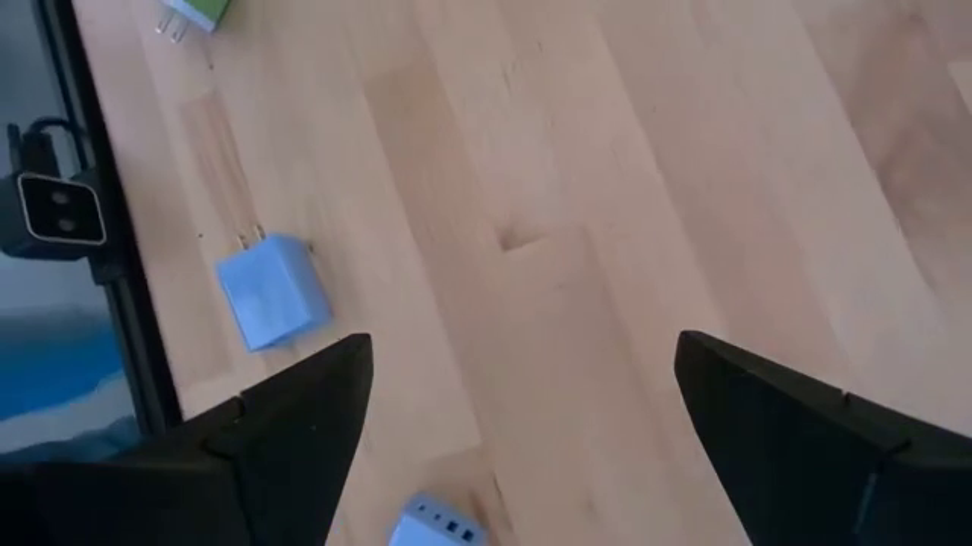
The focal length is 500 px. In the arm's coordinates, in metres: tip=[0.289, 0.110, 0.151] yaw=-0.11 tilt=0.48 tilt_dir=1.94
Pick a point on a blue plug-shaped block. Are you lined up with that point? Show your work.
Blue plug-shaped block: at (268, 278)
Where the gripper would land: (574, 323)
Offset right in the image ≈ -0.169 m
Offset up in the image ≈ 0.024 m
Image right, in the arm's axes = (cos(yaw), sin(yaw)) = (cos(-0.11), sin(-0.11)) = (0.994, -0.110)
Image up, in the arm's axes = (-sin(yaw), cos(yaw)) = (0.110, 0.994)
Move = offset right · image right + offset up · image up = -0.169 · (0.994, -0.110) + 0.024 · (0.110, 0.994) = (-0.165, 0.042) m
Goal = tip + move = (0.289, 0.110) + (-0.165, 0.042) = (0.124, 0.152) m
Distance to move = √((-0.165)² + 0.042²) = 0.170 m
Lined up (within 0.02 m)? 0.170 ≥ 0.02, so no
